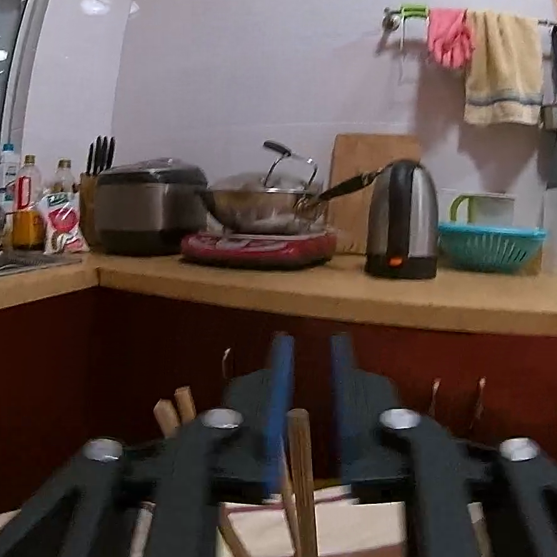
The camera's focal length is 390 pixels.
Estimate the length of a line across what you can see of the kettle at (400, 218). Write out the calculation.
Actual size ≈ 13.9 cm
Opposite edges: (369, 217), (438, 221)
Apparent size = sqrt((438 - 369)^2 + (221 - 217)^2) = 69 px
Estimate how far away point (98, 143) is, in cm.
101.8
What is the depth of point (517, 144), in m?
1.00
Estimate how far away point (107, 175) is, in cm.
86.3
